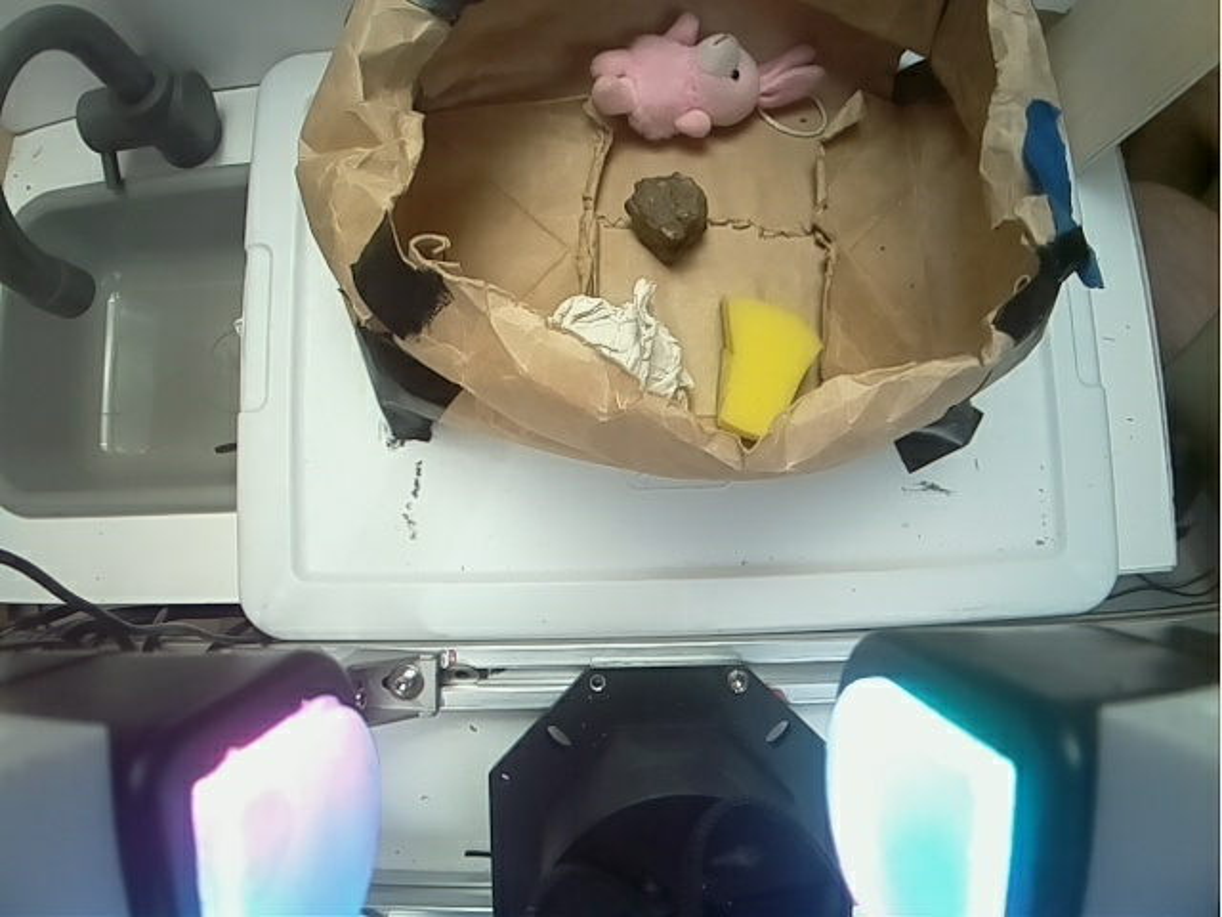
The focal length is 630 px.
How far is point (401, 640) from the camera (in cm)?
28.7
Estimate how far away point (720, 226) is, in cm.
29.1
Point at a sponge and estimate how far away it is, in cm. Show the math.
Pixel: (764, 363)
Edges: (721, 369), (808, 373)
Span in pixels = sqrt((808 - 721)^2 + (373 - 369)^2) = 87 px
Physical span: about 3.5 cm
Depth = focal length * physical span / span in pixels = 630 * 3.5 / 87 = 25.3 cm
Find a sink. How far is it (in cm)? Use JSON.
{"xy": [115, 363], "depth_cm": 37.5}
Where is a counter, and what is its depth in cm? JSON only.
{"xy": [575, 553], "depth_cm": 28.6}
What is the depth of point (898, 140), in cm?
29.1
